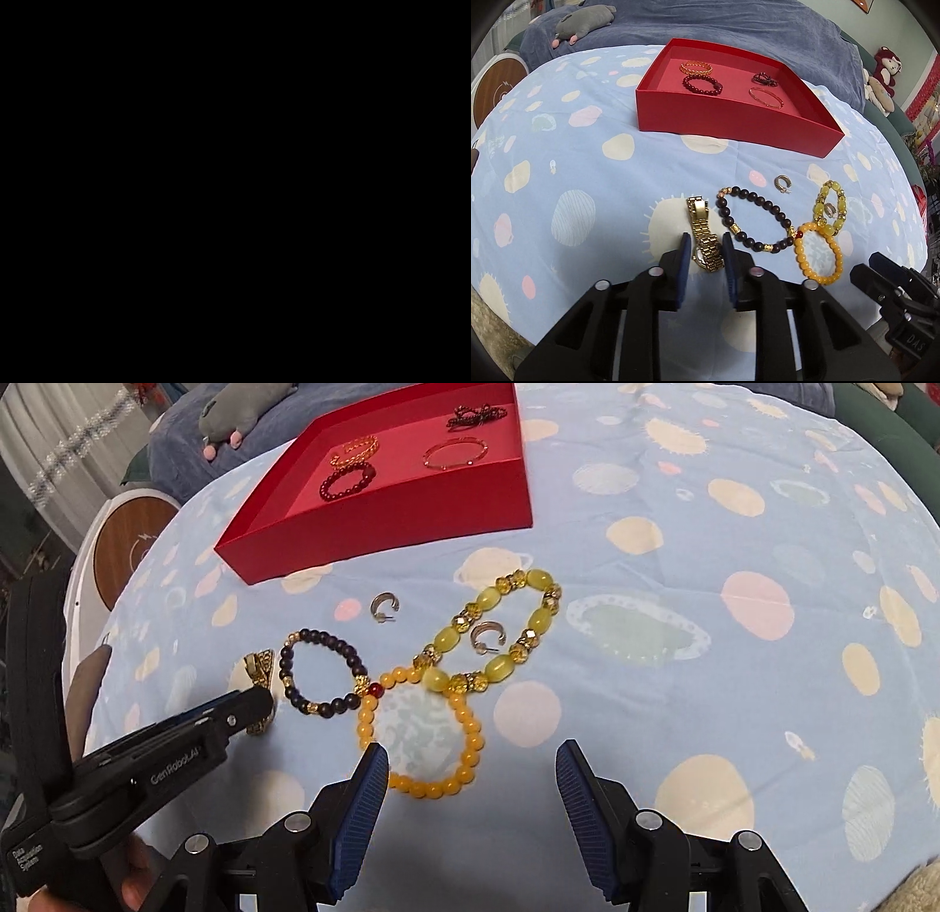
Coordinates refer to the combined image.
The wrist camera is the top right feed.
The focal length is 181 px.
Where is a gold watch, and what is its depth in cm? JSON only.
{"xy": [703, 234], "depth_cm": 12.8}
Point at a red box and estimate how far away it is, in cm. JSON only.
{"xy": [734, 117], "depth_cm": 15.9}
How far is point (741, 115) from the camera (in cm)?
15.8
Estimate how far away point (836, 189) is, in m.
0.185
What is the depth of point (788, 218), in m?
0.145
